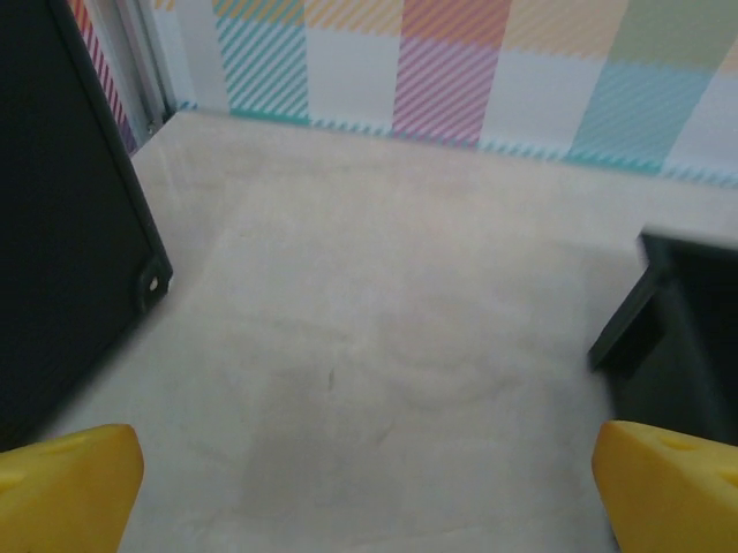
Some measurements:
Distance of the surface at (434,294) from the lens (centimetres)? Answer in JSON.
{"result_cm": 29.6}
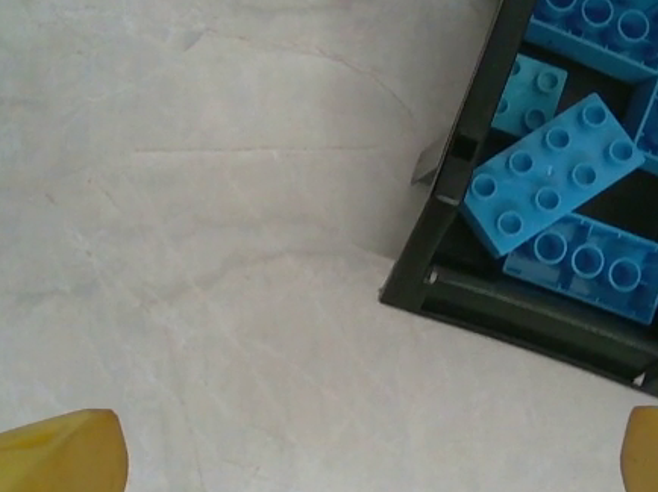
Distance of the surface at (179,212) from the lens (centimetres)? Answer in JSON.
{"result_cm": 25.3}
